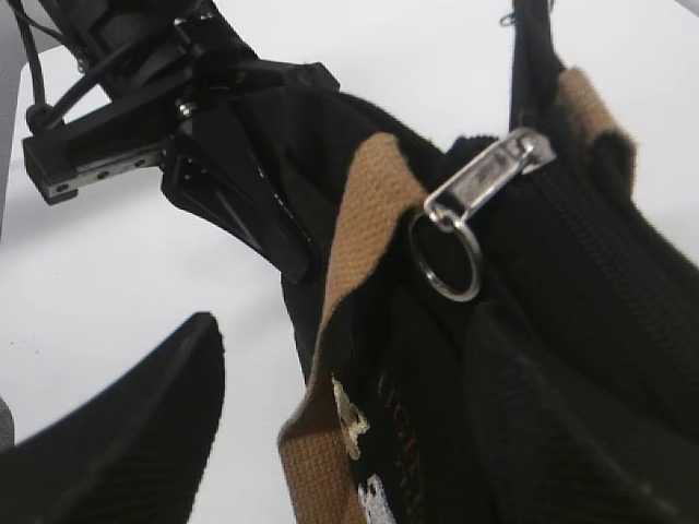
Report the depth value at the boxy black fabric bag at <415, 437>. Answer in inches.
6.3 in
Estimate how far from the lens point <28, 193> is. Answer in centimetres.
45.9 cm
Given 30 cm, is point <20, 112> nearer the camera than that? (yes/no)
no
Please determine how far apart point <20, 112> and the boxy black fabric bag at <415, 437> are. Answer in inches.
21.7 in
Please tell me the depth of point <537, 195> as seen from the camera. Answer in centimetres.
11.4 cm
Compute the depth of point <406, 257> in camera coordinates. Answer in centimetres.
14.1 cm
